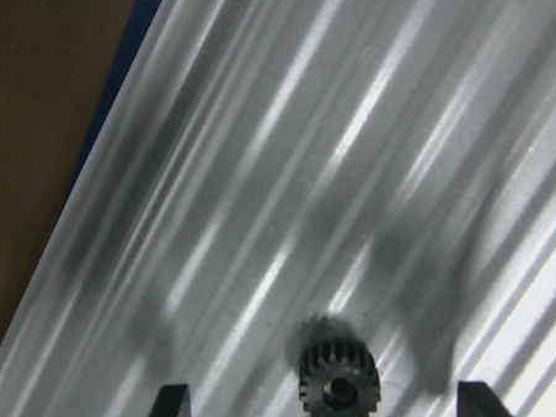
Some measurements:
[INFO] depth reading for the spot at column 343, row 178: 150 mm.
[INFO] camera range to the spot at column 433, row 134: 146 mm.
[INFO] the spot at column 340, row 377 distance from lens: 151 mm.
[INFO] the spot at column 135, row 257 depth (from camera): 157 mm.
